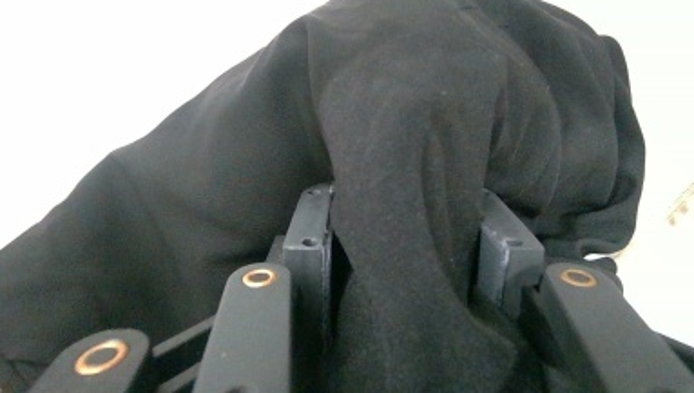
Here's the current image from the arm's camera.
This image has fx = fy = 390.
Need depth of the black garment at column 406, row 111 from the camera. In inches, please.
2.9in.
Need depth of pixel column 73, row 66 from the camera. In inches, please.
12.1in.
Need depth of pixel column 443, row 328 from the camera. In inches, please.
2.6in.
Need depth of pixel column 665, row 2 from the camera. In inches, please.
7.6in.
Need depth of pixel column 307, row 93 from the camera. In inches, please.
3.7in.
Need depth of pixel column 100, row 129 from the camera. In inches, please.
10.1in.
